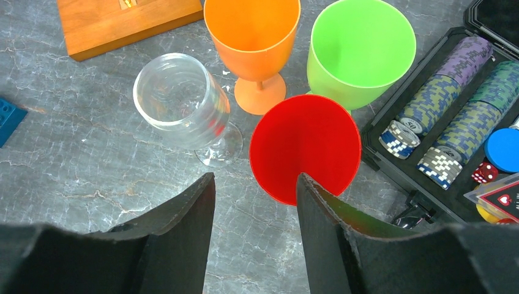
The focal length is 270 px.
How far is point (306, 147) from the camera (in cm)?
21.7
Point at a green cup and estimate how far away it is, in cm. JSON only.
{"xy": [363, 40], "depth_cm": 25.5}
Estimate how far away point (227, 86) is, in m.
0.387
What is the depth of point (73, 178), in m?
0.368
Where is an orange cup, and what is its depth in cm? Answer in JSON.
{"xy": [251, 24], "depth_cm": 28.4}
